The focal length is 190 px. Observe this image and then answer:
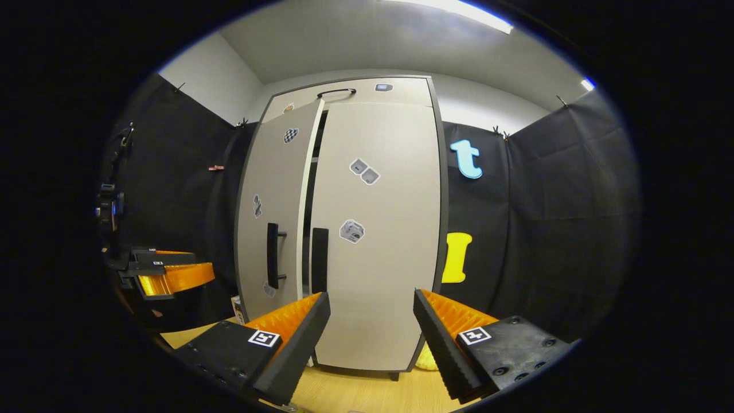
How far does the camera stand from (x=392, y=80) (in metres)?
0.39

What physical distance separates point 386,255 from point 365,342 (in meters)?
0.25

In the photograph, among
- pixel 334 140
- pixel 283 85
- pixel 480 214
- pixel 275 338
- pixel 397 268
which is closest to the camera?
pixel 275 338

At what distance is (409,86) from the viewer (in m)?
0.38

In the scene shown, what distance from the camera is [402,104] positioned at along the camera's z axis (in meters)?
0.38

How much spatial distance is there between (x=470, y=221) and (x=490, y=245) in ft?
0.66

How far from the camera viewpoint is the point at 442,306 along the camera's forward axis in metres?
0.10

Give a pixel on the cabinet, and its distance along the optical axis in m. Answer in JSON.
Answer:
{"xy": [344, 223], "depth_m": 0.352}

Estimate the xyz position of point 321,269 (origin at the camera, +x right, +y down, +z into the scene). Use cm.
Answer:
(-8.9, 13.0, 33.4)

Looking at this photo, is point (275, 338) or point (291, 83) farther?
point (291, 83)

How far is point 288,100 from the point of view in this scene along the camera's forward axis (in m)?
0.45

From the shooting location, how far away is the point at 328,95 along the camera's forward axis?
0.42m

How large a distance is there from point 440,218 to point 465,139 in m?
0.92

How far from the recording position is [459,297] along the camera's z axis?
82.6cm

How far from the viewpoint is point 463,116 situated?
3.275 feet

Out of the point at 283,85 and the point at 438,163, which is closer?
the point at 438,163

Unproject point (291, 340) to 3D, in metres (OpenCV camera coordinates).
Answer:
(-0.040, 0.077, 0.067)

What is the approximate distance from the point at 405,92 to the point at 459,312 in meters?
0.52
